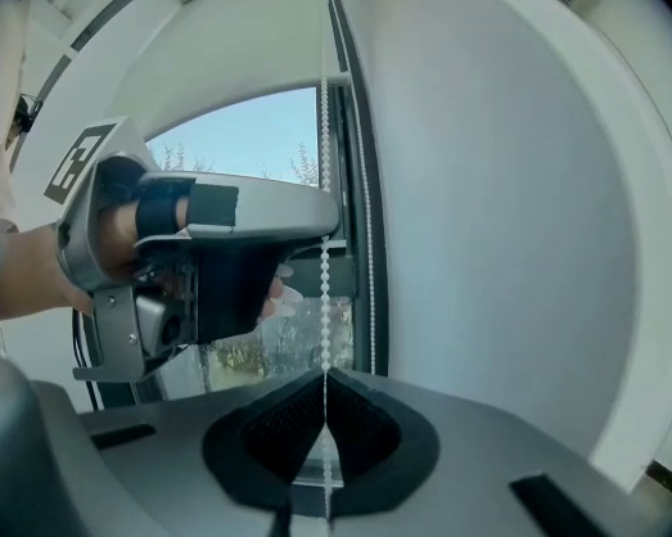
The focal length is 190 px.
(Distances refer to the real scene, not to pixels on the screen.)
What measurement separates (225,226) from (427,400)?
11.2cm

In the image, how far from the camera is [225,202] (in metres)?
0.08

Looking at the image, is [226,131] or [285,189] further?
[226,131]

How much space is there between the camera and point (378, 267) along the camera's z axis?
0.23 metres

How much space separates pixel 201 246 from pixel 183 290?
0.115ft

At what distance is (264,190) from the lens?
85mm

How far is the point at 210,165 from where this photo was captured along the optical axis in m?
0.35

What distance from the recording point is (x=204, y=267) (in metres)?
0.10

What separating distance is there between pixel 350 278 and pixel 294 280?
0.280 feet

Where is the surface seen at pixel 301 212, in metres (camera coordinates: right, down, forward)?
(-0.017, -0.028, 0.093)

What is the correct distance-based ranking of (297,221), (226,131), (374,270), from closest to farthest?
(297,221) < (374,270) < (226,131)

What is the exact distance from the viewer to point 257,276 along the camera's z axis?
111 millimetres

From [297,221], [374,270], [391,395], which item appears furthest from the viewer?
[374,270]

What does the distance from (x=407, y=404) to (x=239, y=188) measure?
115 mm

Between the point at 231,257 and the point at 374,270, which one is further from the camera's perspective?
the point at 374,270

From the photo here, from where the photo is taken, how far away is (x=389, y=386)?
0.08m

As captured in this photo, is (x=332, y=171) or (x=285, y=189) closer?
(x=285, y=189)

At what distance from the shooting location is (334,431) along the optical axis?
90 mm

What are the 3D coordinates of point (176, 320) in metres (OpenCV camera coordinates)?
(-0.092, 0.029, 0.090)

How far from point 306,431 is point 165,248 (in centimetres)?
11.5

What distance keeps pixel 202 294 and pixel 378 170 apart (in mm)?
245

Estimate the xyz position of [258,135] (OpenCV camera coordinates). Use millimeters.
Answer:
(-156, -277, 342)

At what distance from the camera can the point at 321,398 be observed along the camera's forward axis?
0.09 meters
